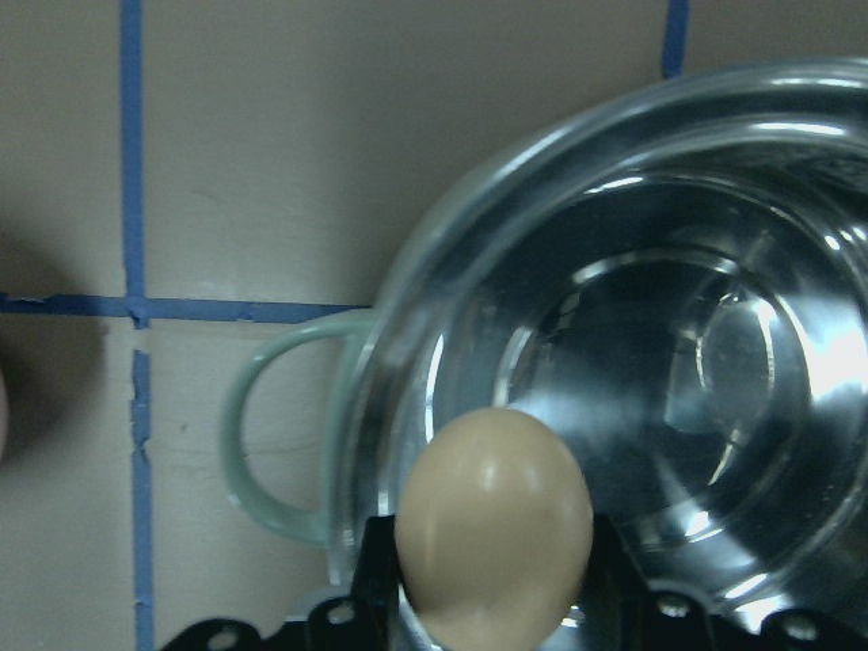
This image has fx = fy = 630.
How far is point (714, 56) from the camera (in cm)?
28.3
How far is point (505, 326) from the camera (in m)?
0.257
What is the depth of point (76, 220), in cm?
29.6
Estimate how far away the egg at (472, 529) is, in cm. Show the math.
Physical size ≈ 4.4 cm
Opposite edges: (395, 529), (592, 529)
Size in the image = 592 - 395 = 197 px
Depth = focal length × physical size / size in the image = 630 × 4.4 / 197 = 14.1 cm
